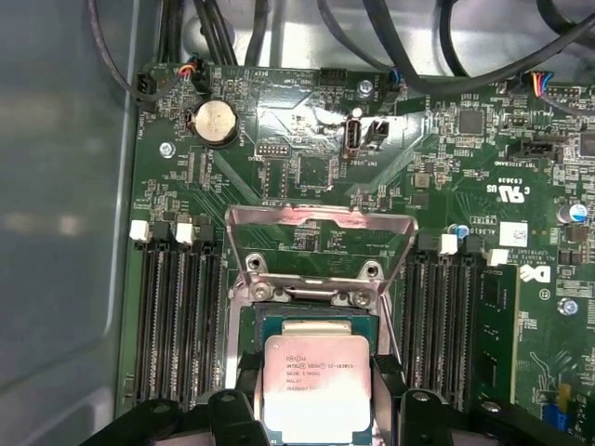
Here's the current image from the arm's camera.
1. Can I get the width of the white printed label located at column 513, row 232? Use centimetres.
1.4 centimetres
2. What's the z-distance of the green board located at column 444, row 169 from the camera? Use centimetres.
17.8 centimetres
